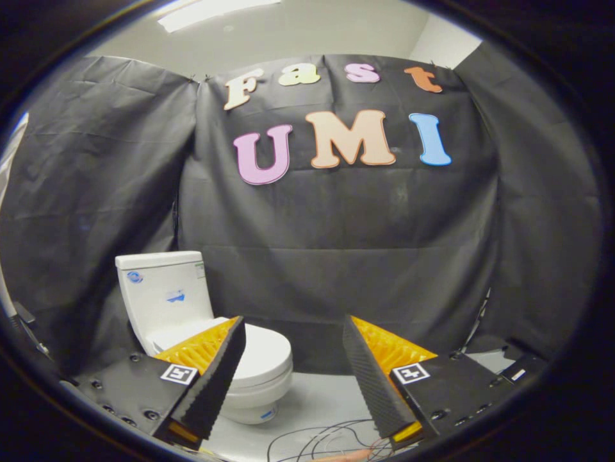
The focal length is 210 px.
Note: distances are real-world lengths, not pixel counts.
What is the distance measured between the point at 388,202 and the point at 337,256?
1.055 ft

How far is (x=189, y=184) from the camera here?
921mm

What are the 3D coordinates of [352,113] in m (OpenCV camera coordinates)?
(0.197, -0.586, 0.767)

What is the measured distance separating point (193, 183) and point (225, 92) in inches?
25.68

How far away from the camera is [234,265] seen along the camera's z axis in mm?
920

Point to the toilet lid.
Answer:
[266,354]

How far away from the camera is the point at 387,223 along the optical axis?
782 millimetres

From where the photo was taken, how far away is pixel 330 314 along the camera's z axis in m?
0.82

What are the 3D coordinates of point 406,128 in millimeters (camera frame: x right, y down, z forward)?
(430, -511, 734)

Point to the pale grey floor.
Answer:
(314, 398)

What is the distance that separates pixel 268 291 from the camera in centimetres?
88.2

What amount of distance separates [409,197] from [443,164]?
24.9 centimetres

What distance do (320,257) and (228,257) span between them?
0.43 m

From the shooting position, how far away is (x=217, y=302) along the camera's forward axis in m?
0.93

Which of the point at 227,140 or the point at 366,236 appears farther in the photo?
the point at 227,140

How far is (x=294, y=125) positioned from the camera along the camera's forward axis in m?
0.82

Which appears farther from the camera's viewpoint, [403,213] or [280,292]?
[280,292]

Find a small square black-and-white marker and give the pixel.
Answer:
[179, 373]

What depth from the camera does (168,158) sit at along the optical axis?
2.595 ft

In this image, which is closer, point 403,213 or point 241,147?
point 403,213
